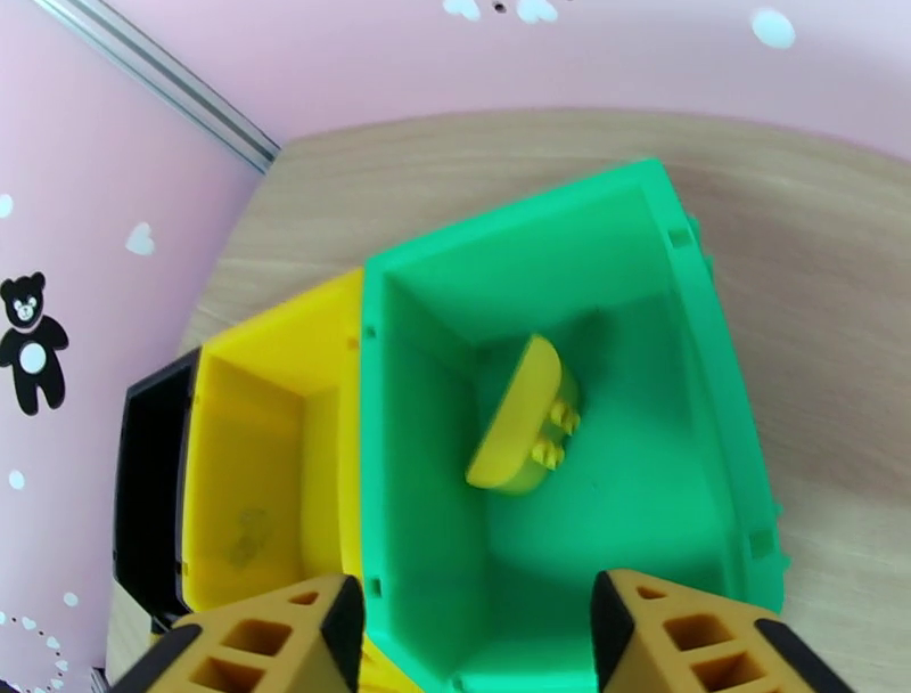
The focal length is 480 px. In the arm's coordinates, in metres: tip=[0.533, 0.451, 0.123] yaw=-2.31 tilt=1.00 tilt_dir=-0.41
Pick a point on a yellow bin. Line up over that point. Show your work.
Yellow bin: at (262, 456)
Spot straight below the gripper: (595, 579)
Offset right in the picture ≈ -0.164 m
Offset up in the picture ≈ 0.061 m
Picture right, in the arm's axes = (cos(yaw), sin(yaw)) = (cos(-2.31), sin(-2.31)) = (-0.674, -0.739)
Picture up, in the arm's axes = (-sin(yaw), cos(yaw)) = (0.739, -0.674)
Move = offset right × picture right + offset up × picture up = -0.164 × (-0.674, -0.739) + 0.061 × (0.739, -0.674) = (0.156, 0.080) m
Target = tip + move = (0.533, 0.451) + (0.156, 0.080) = (0.689, 0.531) m
Distance to move = √(0.156² + 0.080²) = 0.175 m
Lined up already (within 0.02 m)? 0.175 ≥ 0.02, so no
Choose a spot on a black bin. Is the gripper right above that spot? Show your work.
Black bin: at (148, 490)
Spot straight below the gripper: (595, 579)
Offset right in the picture ≈ -0.291 m
Offset up in the picture ≈ 0.039 m
Picture right, in the arm's axes = (cos(yaw), sin(yaw)) = (cos(-2.31), sin(-2.31)) = (-0.674, -0.739)
Picture up, in the arm's axes = (-sin(yaw), cos(yaw)) = (0.739, -0.674)
Move = offset right × picture right + offset up × picture up = -0.291 × (-0.674, -0.739) + 0.039 × (0.739, -0.674) = (0.225, 0.189) m
Target = tip + move = (0.533, 0.451) + (0.225, 0.189) = (0.758, 0.640) m
Distance to move = √(0.225² + 0.189²) = 0.294 m
Lined up (within 0.02 m)? 0.294 ≥ 0.02, so no
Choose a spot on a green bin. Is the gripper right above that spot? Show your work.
Green bin: at (672, 376)
Spot straight below the gripper: (595, 579)
Offset right in the picture ≈ 0.041 m
Offset up in the picture ≈ 0.079 m
Picture right, in the arm's axes = (cos(yaw), sin(yaw)) = (cos(-2.31), sin(-2.31)) = (-0.674, -0.739)
Picture up, in the arm's axes = (-sin(yaw), cos(yaw)) = (0.739, -0.674)
Move = offset right × picture right + offset up × picture up = 0.041 × (-0.674, -0.739) + 0.079 × (0.739, -0.674) = (0.031, -0.084) m
Target = tip + move = (0.533, 0.451) + (0.031, -0.084) = (0.564, 0.367) m
Distance to move = √(0.031² + (-0.084)²) = 0.090 m
Lined up (within 0.02 m)? 0.090 ≥ 0.02, so no
